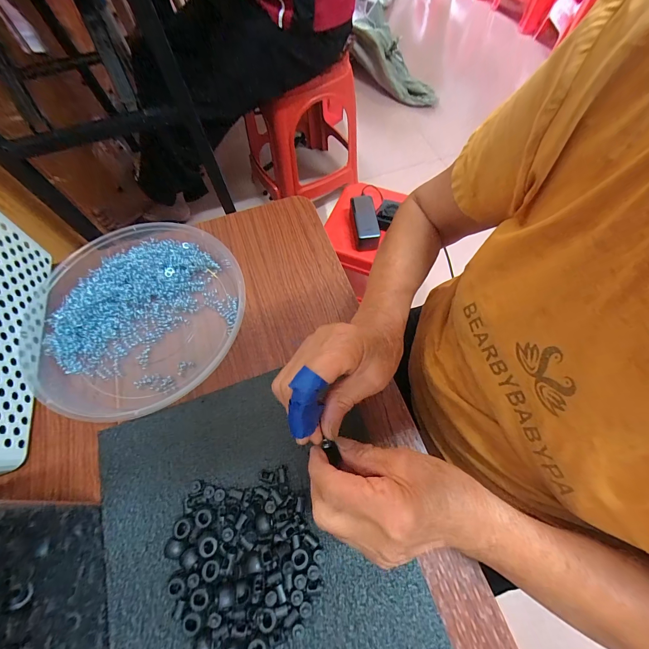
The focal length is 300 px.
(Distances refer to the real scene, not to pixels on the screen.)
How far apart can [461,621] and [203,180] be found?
1.159m

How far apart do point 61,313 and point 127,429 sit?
0.529ft

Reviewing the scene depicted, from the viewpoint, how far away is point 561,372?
211mm

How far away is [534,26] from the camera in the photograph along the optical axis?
5.114 ft

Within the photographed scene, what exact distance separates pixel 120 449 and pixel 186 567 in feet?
0.405

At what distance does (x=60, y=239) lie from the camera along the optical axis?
738mm

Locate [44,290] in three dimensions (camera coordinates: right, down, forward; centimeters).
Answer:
(-33.7, -4.1, 35.6)

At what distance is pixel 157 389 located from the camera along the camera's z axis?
31.7cm

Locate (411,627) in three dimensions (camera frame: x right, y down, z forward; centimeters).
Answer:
(6.7, 23.3, 22.8)

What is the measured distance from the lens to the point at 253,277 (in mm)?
375

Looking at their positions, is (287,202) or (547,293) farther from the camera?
(287,202)

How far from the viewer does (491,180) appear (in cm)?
24.8

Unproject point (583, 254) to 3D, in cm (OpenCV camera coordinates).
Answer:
(16.2, -4.4, 18.5)

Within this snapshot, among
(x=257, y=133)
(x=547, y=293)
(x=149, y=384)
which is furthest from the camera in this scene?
(x=257, y=133)

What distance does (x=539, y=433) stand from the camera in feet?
0.766

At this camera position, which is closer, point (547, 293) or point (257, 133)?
point (547, 293)

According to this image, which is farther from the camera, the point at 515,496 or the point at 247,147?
the point at 247,147

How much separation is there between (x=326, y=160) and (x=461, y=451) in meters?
1.352

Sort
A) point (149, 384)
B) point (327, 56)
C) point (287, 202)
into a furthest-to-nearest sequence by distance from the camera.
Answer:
1. point (327, 56)
2. point (287, 202)
3. point (149, 384)

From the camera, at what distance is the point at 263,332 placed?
1.142 ft

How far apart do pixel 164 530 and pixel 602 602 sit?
32.6cm

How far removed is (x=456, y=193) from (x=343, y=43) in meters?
0.694

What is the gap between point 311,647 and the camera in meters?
0.226
